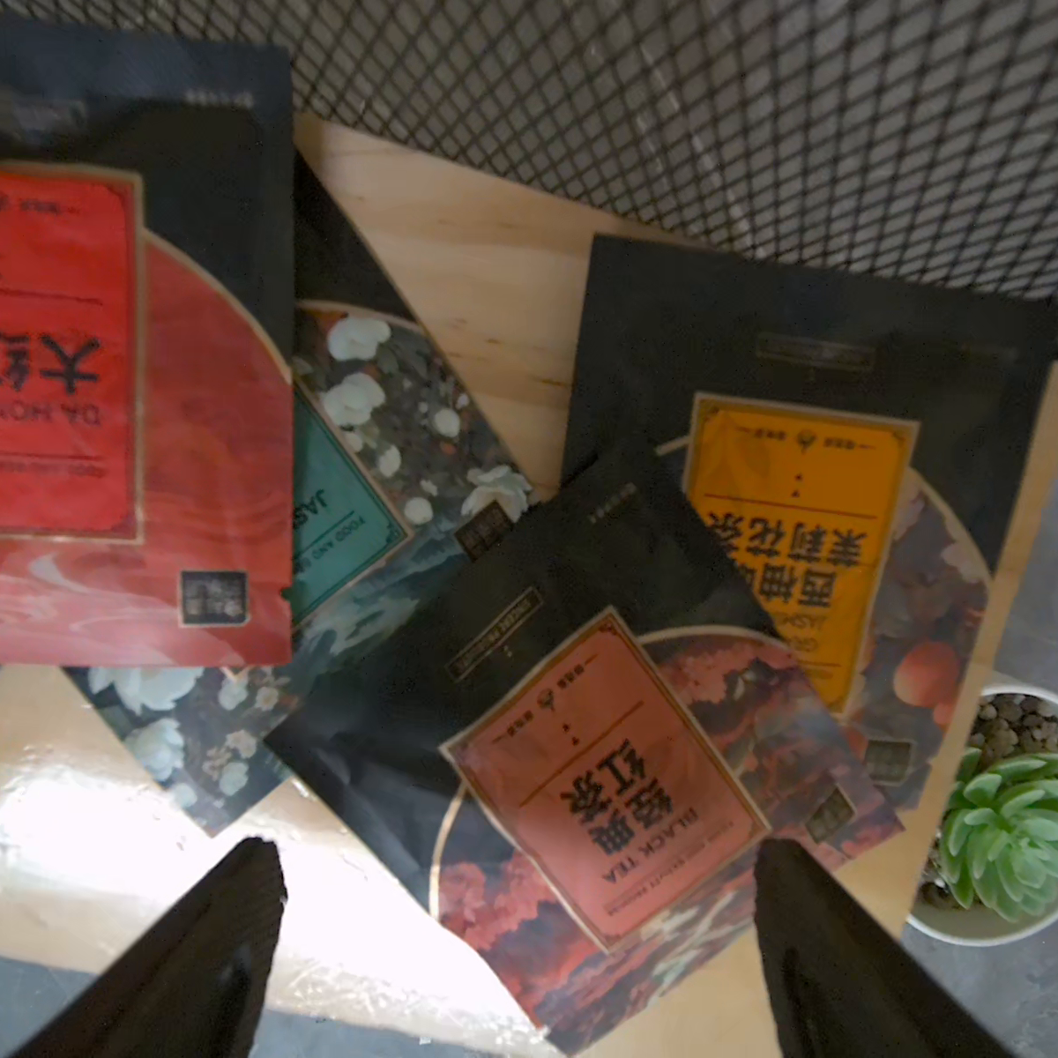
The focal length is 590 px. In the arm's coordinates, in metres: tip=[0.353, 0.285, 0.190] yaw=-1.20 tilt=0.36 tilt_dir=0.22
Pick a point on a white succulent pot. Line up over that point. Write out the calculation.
White succulent pot: pixel (976, 927)
Going straight down, the gripper lands at: (509, 823)
Error right in the picture ~ 0.178 m
Error up in the picture ~ -0.098 m
Picture right, in the arm's axes = (cos(yaw), sin(yaw)) = (cos(-1.20), sin(-1.20)) = (0.362, -0.932)
Picture up, in the arm's axes = (-sin(yaw), cos(yaw)) = (0.932, 0.362)
Move = error right * picture right + error up * picture up = 0.178 * (0.362, -0.932) + (-0.098) * (0.932, 0.362) = (-0.027, -0.201) m
Goal = tip + move = (0.353, 0.285) + (-0.027, -0.201) = (0.326, 0.084) m
Distance to move = sqrt((-0.027)**2 + (-0.201)**2) = 0.203 m
Lined up to begin with (within 0.02 m)? 0.203 >= 0.02, so no
